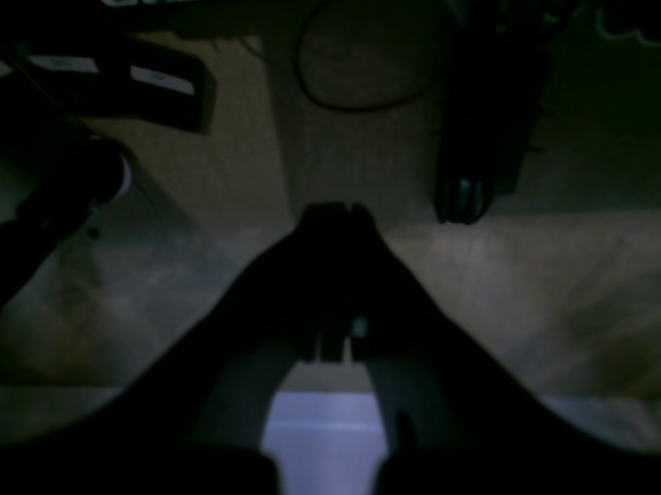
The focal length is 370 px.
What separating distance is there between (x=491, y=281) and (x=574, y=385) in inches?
21.30

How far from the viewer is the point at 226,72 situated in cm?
64.0

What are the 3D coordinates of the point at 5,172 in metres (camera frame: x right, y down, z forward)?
(-0.698, -0.162, 0.791)

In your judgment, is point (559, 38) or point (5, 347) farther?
point (5, 347)

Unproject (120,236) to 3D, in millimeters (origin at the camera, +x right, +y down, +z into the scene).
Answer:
(-503, -27, 887)

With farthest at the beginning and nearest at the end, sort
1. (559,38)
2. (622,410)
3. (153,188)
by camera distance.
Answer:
(622,410)
(153,188)
(559,38)

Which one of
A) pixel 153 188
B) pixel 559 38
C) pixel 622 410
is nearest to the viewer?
pixel 559 38

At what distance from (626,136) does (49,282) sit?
136.7 cm

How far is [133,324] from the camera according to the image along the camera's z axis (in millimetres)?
1099

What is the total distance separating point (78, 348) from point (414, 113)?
1244mm

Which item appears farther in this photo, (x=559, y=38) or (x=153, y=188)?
(x=153, y=188)

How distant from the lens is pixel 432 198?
30.05 inches

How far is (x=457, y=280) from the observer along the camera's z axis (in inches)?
35.31

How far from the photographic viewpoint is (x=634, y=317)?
935 mm

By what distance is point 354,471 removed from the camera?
113.1 centimetres

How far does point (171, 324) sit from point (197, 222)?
1.311ft

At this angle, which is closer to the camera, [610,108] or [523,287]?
[610,108]

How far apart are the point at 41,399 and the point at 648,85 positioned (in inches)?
76.83

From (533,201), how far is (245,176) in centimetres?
58.3

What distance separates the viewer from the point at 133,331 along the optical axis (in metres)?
1.118

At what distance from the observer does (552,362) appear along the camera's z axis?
1065mm

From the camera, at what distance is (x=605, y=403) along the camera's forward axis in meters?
1.172

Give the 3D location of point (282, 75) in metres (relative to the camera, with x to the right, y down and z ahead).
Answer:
(-0.082, -0.293, 0.637)
